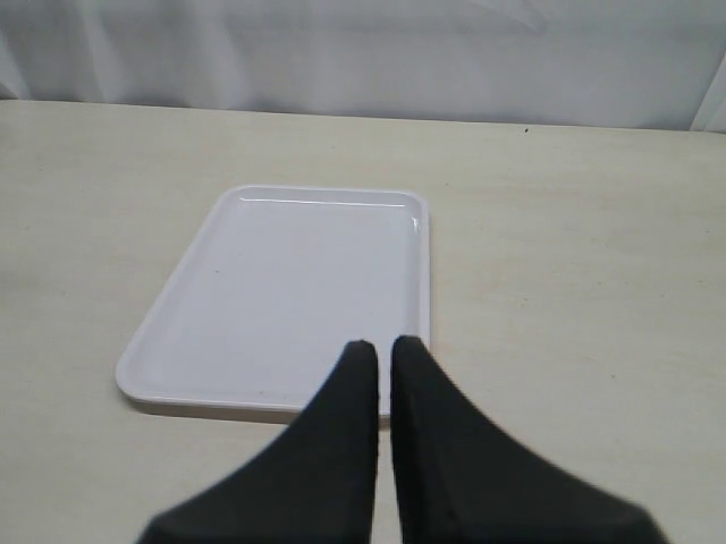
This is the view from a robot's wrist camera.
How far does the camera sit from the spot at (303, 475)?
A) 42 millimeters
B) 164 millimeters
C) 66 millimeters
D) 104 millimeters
C
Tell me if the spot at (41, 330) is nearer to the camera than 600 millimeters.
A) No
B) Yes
B
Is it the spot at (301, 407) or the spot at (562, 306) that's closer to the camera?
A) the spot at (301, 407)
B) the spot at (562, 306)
A
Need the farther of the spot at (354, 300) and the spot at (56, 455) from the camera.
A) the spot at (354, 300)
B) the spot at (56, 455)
A
